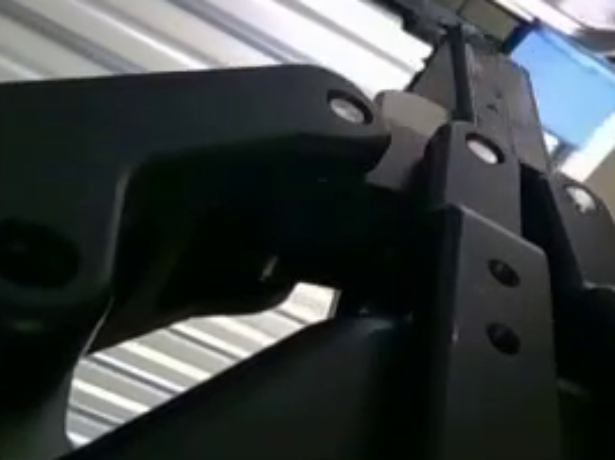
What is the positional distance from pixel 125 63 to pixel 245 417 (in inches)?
12.41

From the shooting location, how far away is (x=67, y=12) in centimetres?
35.8

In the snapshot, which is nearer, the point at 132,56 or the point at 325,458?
the point at 325,458

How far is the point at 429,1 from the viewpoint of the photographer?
0.576 ft

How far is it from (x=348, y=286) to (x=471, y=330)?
0.098ft

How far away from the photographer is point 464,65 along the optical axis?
0.137 meters

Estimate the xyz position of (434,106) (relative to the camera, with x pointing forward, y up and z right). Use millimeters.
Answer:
(128, 18, 18)

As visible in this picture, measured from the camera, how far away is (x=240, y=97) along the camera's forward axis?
3.90 inches

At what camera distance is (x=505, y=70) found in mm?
142

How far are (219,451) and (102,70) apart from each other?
0.323m

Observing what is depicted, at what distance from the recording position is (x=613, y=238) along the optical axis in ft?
0.368

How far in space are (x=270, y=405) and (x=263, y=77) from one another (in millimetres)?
43

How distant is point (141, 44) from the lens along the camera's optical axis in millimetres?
364

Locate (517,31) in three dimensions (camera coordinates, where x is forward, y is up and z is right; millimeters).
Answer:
(176, 40, 42)

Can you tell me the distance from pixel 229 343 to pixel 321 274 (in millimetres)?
365

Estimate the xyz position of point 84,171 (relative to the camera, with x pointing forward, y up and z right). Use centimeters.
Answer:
(8.2, 0.5, -1.9)

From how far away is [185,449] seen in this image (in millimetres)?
68

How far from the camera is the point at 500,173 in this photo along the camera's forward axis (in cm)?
10.8
